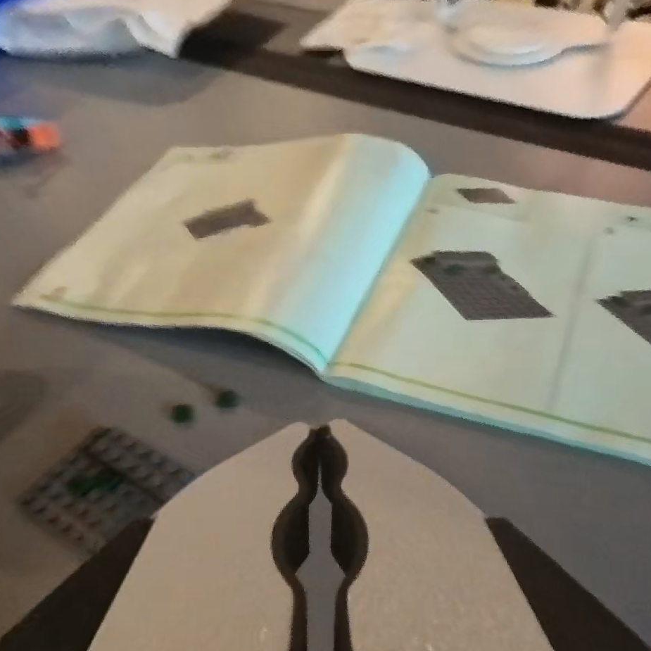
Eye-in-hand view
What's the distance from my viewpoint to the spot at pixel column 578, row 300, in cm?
I'd estimate 29.0 centimeters.
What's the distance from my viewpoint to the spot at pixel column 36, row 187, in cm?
I'd estimate 42.8 centimeters.
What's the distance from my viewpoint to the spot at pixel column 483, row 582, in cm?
I'd estimate 7.6 centimeters.
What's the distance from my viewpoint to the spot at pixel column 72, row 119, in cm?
I'd estimate 50.4 centimeters.
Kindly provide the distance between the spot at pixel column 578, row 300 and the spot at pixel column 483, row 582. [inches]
9.5 inches or so.
